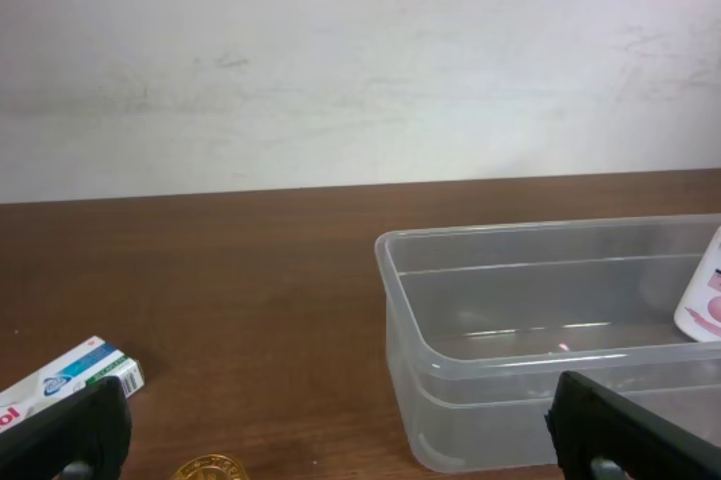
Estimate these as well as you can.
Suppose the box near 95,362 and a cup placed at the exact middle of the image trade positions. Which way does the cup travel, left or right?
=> Left
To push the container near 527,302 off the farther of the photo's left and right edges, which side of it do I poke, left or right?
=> Right
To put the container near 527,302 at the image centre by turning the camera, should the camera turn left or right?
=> Right
